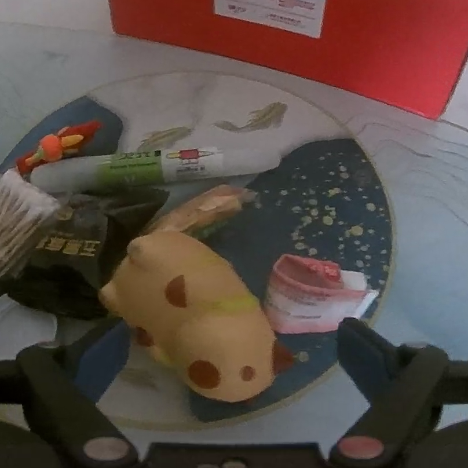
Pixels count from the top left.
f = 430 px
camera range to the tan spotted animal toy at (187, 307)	15 cm
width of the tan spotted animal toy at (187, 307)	4 cm
